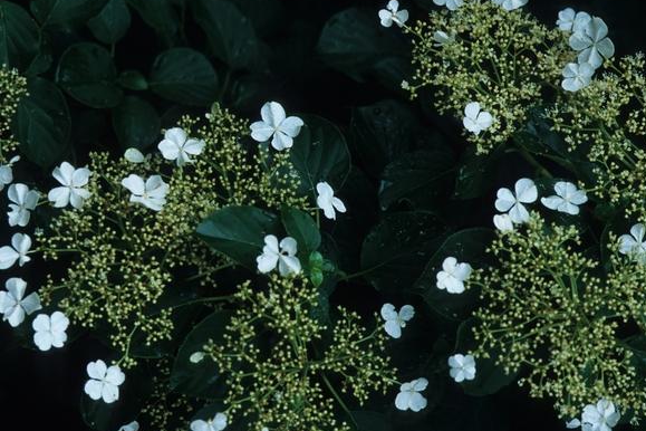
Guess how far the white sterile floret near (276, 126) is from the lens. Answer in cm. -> 90.6 centimeters.
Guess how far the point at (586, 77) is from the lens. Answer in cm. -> 90.6 centimeters.
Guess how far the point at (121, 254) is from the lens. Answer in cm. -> 90.5 centimeters.
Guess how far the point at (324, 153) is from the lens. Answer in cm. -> 94.3 centimeters.
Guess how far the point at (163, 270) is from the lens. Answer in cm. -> 90.2 centimeters.
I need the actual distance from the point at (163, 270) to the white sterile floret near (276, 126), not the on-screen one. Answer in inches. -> 4.3 inches.
